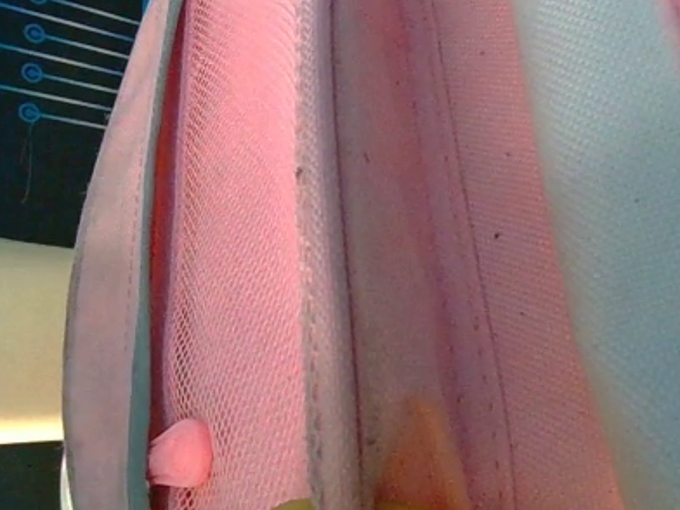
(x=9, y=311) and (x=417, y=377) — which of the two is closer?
(x=417, y=377)

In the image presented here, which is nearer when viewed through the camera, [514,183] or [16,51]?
[514,183]

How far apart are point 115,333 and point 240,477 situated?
0.04m

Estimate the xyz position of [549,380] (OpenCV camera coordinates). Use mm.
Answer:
(30, 18, 96)

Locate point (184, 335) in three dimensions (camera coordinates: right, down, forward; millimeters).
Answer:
(-27, 14, 117)

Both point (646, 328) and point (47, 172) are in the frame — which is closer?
point (646, 328)

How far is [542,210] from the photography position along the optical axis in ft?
0.33

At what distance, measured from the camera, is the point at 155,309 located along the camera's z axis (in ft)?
0.41

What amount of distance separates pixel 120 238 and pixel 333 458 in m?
0.07

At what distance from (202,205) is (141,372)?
3.2cm

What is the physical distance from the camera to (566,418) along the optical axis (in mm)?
94

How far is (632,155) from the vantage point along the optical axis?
8.8 centimetres

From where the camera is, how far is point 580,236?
93 mm

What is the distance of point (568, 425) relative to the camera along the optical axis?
94 millimetres

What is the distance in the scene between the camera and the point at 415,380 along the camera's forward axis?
0.308 feet

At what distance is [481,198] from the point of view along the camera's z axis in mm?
107

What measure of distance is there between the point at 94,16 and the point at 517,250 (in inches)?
25.45

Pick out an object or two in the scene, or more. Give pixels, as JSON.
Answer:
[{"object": "pink mesh panel", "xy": [236, 215]}]
